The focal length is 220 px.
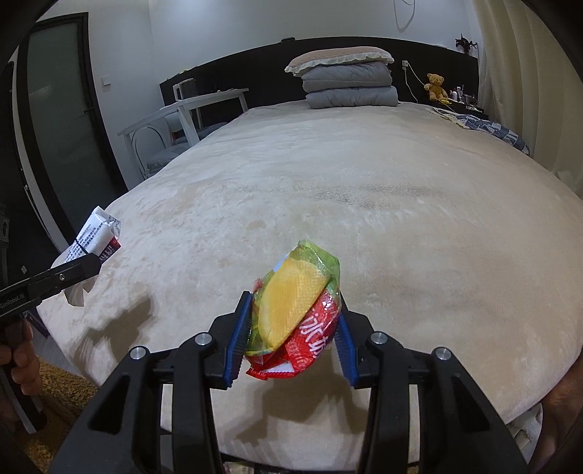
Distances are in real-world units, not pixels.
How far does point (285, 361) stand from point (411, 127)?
0.767 meters

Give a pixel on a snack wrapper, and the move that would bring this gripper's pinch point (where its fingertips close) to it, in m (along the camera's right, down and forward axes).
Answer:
(295,310), offset (0.002, -0.010, -0.045)

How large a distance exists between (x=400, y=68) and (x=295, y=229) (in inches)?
75.77

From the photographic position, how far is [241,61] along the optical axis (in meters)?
1.423

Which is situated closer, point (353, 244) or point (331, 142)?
point (353, 244)

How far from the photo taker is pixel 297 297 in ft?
0.282

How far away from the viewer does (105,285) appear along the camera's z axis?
23.3 cm

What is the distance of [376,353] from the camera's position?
0.217 feet

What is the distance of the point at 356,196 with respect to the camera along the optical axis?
11.39 inches

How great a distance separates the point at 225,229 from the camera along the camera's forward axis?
0.286m

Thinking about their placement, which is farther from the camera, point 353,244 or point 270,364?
point 353,244

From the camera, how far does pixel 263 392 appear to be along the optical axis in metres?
0.137

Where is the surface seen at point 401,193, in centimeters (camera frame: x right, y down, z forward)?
(15.7, -6.8, 28.0)

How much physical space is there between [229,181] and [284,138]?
30.3cm

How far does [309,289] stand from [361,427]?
0.115 meters

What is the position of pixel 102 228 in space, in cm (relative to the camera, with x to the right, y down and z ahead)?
(-15.4, -1.2, 13.7)

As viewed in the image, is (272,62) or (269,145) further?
(272,62)

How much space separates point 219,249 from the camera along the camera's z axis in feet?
0.844
